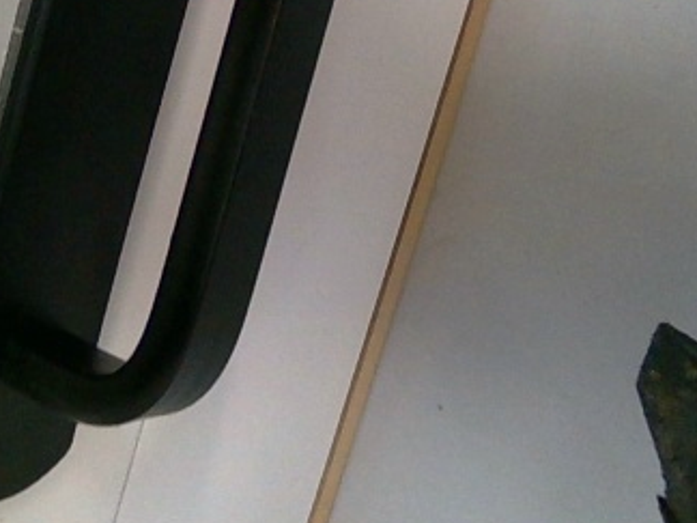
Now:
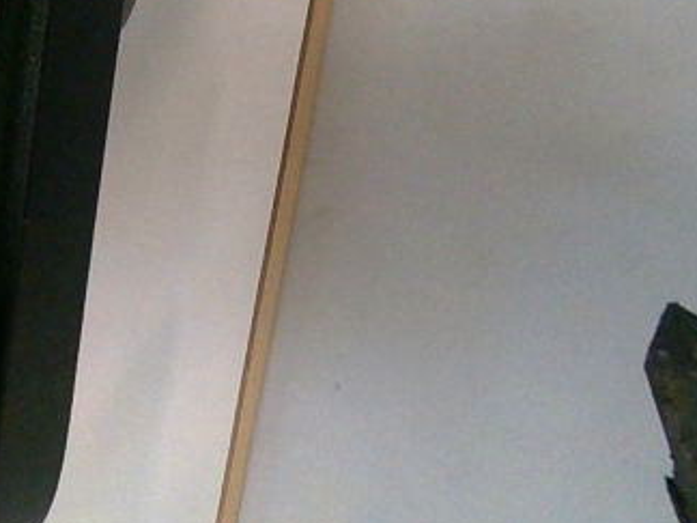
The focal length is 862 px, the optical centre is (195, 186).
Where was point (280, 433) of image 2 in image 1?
[379, 448]
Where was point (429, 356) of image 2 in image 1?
[533, 388]
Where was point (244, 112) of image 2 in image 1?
[385, 133]
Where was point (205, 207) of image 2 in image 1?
[341, 211]
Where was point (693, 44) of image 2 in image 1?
out of view
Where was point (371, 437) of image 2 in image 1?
[467, 461]
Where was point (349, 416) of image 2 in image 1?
[448, 438]
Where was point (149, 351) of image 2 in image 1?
[277, 329]
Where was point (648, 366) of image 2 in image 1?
on the gripper
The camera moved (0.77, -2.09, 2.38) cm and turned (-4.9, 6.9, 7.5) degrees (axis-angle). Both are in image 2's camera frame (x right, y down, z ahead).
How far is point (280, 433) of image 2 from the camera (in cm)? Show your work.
In image 1: (379, 448)
Lens distortion: small
With the camera's turn undone = (379, 448) rotated by (4.9, -6.9, -7.5) degrees = (297, 347)
Disparity in y = 347 − 433 = -86 px
Pixels from centre = 347 − 186 = 161 px
Depth = (focal length × move down − pixels from centre × move ahead) / disparity = (862 × (-2.09) − 161 × 2.38) / (-86) = (-1801.58 − 383.18) / (-86) = -2184.76 / (-86) = 25.4 cm
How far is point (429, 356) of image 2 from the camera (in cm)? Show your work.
In image 1: (533, 388)
Lens distortion: small
With the camera's turn undone = (533, 388) rotated by (4.9, -6.9, -7.5) degrees = (432, 269)
Disparity in y = 269 − 356 = -87 px
Pixels from centre = 269 − 186 = 83 px
Depth = (focal length × move down − pixels from centre × move ahead) / disparity = (862 × (-2.09) − 83 × 2.38) / (-87) = (-1801.58 − 197.54) / (-87) = -1999.12 / (-87) = 23.0 cm
